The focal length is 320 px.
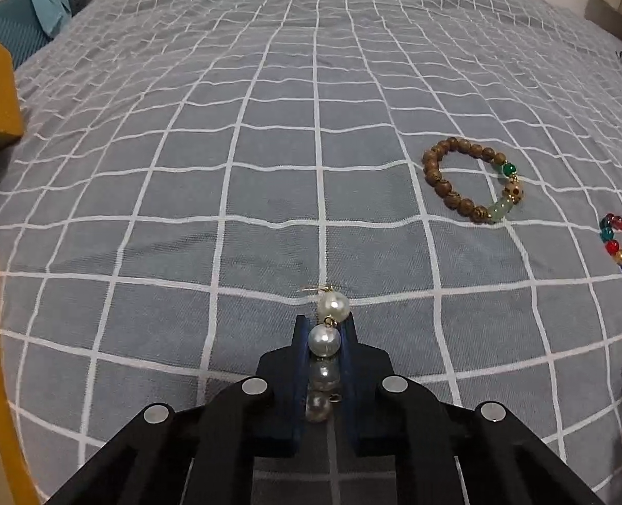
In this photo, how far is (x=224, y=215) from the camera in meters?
0.15

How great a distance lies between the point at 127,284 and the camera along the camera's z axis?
124 millimetres

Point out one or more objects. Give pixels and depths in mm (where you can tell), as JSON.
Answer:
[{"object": "pearl bead string", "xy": [326, 340]}, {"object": "grey checked bedsheet", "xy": [248, 145], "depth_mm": 175}, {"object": "brown wooden bead bracelet", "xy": [475, 181]}]

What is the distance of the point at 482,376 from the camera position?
105mm

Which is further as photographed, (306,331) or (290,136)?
(290,136)

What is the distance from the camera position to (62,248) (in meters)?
0.14

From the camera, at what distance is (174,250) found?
0.441 ft

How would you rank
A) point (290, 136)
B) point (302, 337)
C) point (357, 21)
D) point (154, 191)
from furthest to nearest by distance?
point (357, 21)
point (290, 136)
point (154, 191)
point (302, 337)

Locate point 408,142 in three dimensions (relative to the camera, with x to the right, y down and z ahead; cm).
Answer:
(5.8, -6.6, 17.7)

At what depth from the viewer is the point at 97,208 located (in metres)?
0.15

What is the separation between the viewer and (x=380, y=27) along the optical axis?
1.136 feet

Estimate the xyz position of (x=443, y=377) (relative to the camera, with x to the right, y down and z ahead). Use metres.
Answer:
(0.050, 0.047, 0.106)

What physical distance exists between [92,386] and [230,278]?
77 mm

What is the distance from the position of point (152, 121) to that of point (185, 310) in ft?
0.50

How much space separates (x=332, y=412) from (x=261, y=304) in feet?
0.16

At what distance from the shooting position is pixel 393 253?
0.441 ft

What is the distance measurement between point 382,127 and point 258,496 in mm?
202

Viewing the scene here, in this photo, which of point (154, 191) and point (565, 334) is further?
point (154, 191)
